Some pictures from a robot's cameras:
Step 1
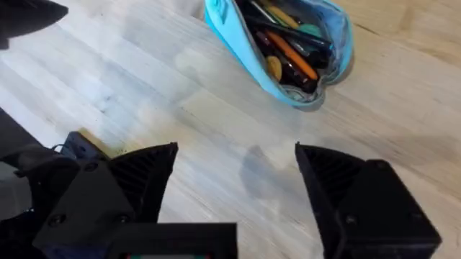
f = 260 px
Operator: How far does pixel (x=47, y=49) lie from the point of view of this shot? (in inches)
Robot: 21.1
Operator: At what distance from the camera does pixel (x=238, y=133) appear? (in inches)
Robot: 15.9
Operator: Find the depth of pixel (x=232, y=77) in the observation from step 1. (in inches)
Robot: 16.1
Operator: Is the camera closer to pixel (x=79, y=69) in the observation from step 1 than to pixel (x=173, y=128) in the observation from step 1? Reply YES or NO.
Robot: NO
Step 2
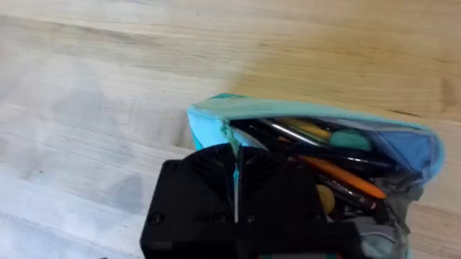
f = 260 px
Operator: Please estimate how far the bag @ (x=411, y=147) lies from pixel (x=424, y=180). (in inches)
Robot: 1.7
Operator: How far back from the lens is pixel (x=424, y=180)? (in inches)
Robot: 8.8
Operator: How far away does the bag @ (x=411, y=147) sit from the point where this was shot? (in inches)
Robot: 8.1
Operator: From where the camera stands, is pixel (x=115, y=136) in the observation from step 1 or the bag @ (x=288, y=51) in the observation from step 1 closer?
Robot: bag @ (x=288, y=51) in the observation from step 1
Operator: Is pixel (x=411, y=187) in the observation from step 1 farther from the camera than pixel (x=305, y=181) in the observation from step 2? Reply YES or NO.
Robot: YES
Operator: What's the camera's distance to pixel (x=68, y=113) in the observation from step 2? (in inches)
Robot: 14.2
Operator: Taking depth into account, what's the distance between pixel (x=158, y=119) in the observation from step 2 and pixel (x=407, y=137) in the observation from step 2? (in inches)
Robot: 10.5
